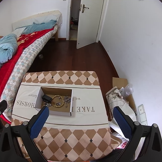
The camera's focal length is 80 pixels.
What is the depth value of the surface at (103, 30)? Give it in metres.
Approximately 1.69 metres.
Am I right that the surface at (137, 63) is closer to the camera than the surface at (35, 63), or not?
yes
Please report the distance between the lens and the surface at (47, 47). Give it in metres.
Looks like 1.68 metres.
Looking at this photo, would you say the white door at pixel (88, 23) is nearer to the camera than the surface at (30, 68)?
no
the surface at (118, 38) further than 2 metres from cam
no
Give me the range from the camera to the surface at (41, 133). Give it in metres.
Close to 0.28 metres.
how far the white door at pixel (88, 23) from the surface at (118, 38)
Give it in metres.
Looks like 0.80 metres.
